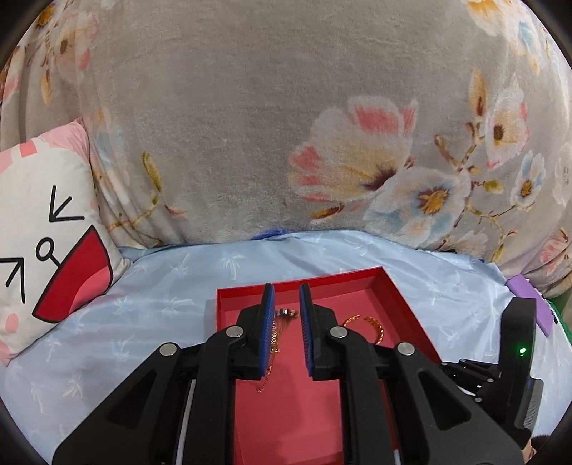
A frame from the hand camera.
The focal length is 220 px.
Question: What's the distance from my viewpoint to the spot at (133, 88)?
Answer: About 20.5 centimetres.

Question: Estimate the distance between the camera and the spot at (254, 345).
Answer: About 7.1 centimetres.

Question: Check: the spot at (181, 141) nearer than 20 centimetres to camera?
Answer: No.

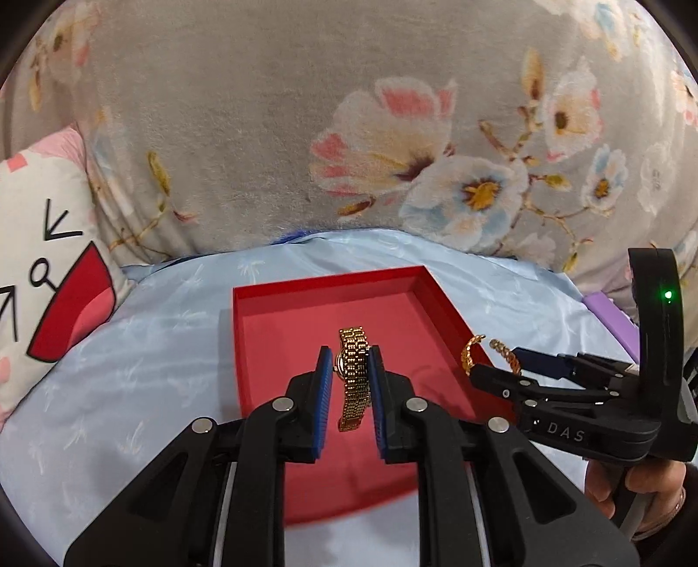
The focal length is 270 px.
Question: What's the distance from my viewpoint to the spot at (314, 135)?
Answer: About 28.8 centimetres.

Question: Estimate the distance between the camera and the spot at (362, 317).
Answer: About 33.3 centimetres.

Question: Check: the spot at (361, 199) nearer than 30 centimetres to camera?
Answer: No.

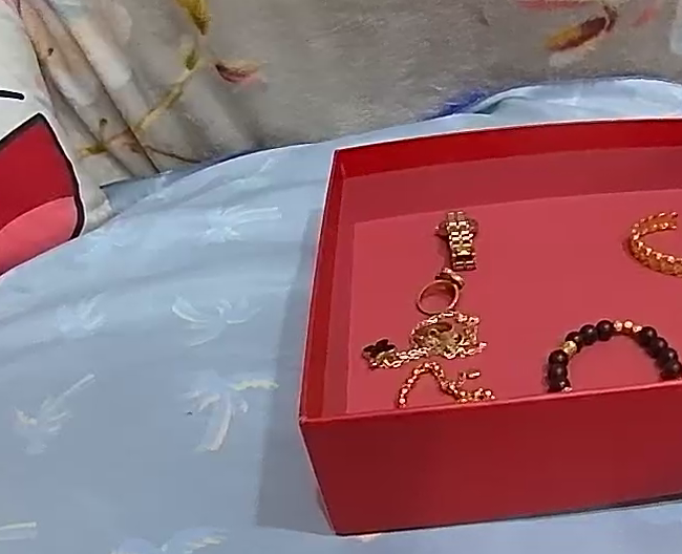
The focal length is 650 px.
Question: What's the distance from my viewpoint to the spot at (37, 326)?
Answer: About 35.0 centimetres.

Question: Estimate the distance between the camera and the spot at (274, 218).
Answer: About 40.4 centimetres.

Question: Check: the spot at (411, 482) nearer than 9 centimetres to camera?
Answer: No.

